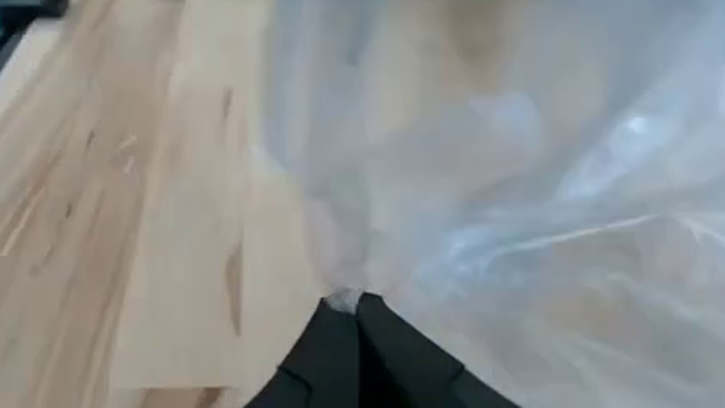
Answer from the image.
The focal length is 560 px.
What's farther from the viewpoint: the point at [564, 246] or the point at [97, 7]?
The point at [97, 7]
Is the point at [542, 154] nearer the camera than the point at [542, 258], or is it the reverse?
The point at [542, 258]
the point at [590, 204] further than 20 cm from cam
Yes
Tell me the distance from the viewpoint to the point at [429, 146]. Roughly is fine.
About 26 cm
the depth at the point at [397, 132]? Roughly is fine.
About 27 cm
